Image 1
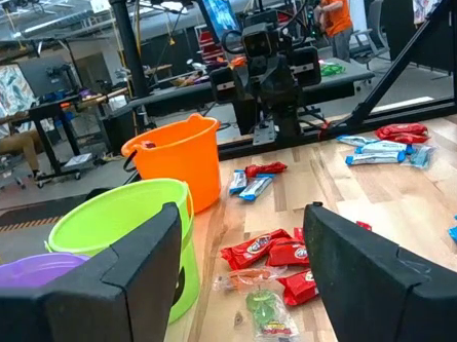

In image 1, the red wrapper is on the right.
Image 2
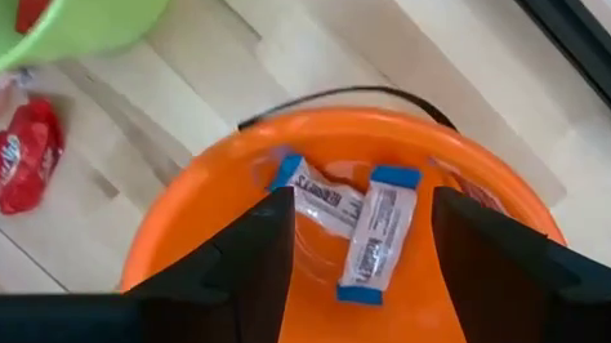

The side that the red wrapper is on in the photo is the left.
